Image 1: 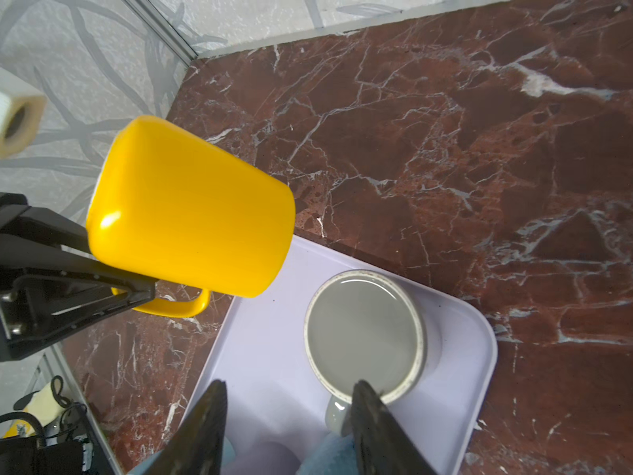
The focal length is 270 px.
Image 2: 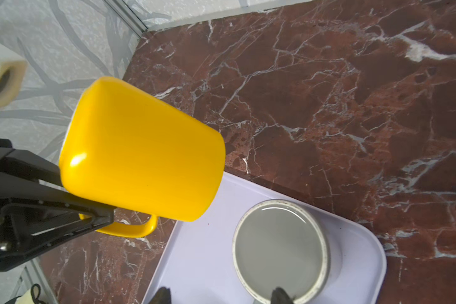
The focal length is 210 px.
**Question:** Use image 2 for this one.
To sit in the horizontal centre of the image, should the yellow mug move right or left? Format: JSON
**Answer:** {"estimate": "right"}

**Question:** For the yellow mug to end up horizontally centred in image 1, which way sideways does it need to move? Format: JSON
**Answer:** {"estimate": "right"}

